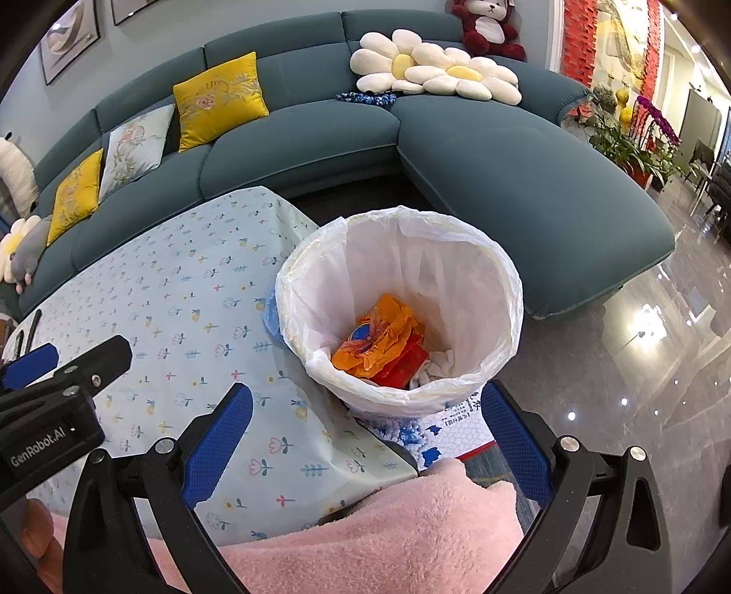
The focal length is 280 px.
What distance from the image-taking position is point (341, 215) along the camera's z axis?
1100mm

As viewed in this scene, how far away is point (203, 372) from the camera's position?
271mm

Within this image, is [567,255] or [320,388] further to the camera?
[567,255]

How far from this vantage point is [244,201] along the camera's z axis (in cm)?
46.4

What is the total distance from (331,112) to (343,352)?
873 mm

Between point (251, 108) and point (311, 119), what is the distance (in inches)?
13.14

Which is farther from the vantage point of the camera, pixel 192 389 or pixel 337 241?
pixel 337 241

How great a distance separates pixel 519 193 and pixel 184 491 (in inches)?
24.57

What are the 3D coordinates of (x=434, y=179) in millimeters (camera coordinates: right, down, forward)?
(172, -327, 662)

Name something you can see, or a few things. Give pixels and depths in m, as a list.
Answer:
- white liner (457, 256): 0.346 m
- pink fleece cloth (389, 539): 0.131 m

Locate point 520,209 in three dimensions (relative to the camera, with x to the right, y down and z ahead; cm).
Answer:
(29.5, -18.8, 46.8)

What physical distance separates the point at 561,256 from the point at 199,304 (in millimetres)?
581

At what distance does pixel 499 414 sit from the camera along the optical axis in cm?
9.3

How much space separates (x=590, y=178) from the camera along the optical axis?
0.510 metres

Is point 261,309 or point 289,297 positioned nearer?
point 289,297

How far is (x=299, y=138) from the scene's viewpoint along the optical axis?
0.776 m

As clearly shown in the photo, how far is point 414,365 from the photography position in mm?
418

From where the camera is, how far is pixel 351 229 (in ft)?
1.155
